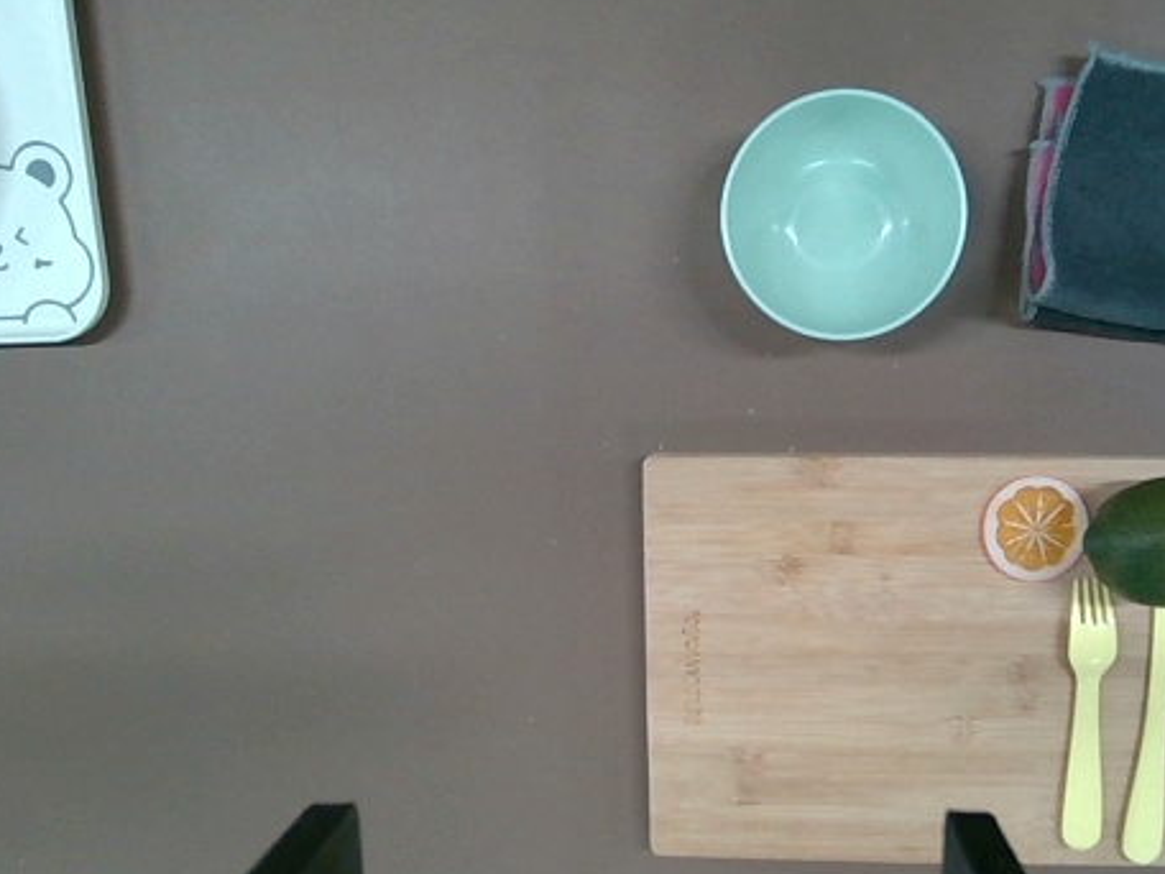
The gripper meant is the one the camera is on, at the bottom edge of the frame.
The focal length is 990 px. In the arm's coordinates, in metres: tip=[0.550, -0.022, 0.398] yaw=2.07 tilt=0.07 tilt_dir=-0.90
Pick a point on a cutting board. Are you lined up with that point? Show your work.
Cutting board: pixel (854, 681)
Going straight down, the gripper lands at: (749, 491)
Error right in the image ≈ 0.060 m
Error up in the image ≈ -0.110 m
Image right, in the arm's axes = (cos(yaw), sin(yaw)) = (cos(2.07), sin(2.07)) = (-0.479, 0.878)
Image up, in the arm's axes = (-sin(yaw), cos(yaw)) = (-0.878, -0.479)
Move = error right × image right + error up × image up = 0.060 × (-0.479, 0.878) + (-0.110) × (-0.878, -0.479) = (0.068, 0.105) m
New position = tip + move = (0.550, -0.022) + (0.068, 0.105) = (0.618, 0.083) m
Distance to move = √(0.068² + 0.105²) = 0.125 m
Lined up (within 0.02 m)? 0.125 ≥ 0.02, so no
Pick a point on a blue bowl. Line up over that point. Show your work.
Blue bowl: pixel (841, 200)
Going straight down, the gripper lands at: (749, 491)
Error right in the image ≈ 0.050 m
Error up in the image ≈ 0.157 m
Image right, in the arm's axes = (cos(yaw), sin(yaw)) = (cos(2.07), sin(2.07)) = (-0.479, 0.878)
Image up, in the arm's axes = (-sin(yaw), cos(yaw)) = (-0.878, -0.479)
Move = error right × image right + error up × image up = 0.050 × (-0.479, 0.878) + 0.157 × (-0.878, -0.479) = (-0.162, -0.031) m
New position = tip + move = (0.550, -0.022) + (-0.162, -0.031) = (0.388, -0.053) m
Distance to move = √((-0.162)² + (-0.031)²) = 0.165 m
Lined up before the move (within 0.02 m)? 0.165 ≥ 0.02, so no
